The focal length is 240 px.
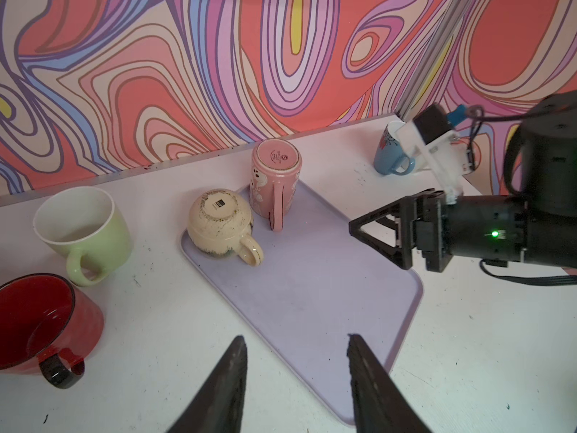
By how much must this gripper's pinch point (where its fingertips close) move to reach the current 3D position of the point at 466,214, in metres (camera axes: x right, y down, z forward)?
(0.163, -0.052, 0.124)

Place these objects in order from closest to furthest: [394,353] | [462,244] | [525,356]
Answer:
[462,244], [394,353], [525,356]

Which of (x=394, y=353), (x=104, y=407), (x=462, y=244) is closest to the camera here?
(x=462, y=244)

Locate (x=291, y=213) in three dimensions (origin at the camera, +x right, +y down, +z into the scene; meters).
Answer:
(0.008, -0.006, 0.491)

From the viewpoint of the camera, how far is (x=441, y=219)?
217 millimetres

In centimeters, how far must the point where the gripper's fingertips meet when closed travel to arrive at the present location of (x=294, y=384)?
29.2

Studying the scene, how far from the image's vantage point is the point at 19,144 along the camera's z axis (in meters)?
0.398

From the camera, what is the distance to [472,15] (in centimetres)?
58.9

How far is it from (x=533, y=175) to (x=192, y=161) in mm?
549

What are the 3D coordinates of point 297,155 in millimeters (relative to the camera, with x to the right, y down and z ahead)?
(17, -99, 414)

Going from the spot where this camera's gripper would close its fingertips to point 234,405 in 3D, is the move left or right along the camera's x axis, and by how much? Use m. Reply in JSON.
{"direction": "left", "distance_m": 0.021}

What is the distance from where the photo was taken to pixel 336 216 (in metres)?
0.505

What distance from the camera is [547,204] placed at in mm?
167

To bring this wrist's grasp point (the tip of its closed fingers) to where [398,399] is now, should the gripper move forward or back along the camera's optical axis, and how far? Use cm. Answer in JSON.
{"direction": "back", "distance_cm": 3.2}

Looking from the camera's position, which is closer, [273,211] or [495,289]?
[273,211]

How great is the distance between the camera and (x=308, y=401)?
32.8cm

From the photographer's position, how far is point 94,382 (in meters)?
0.307

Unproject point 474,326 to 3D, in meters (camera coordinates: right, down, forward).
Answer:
(0.333, 0.183, 0.421)

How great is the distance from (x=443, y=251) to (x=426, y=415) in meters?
0.266

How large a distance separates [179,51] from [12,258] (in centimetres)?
38.8

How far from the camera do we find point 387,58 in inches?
25.23

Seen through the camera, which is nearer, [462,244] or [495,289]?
[462,244]

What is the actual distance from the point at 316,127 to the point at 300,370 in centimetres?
57.2

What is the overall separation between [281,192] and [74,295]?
283mm

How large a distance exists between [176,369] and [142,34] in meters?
0.459

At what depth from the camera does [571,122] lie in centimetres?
14.5

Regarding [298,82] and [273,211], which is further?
[298,82]
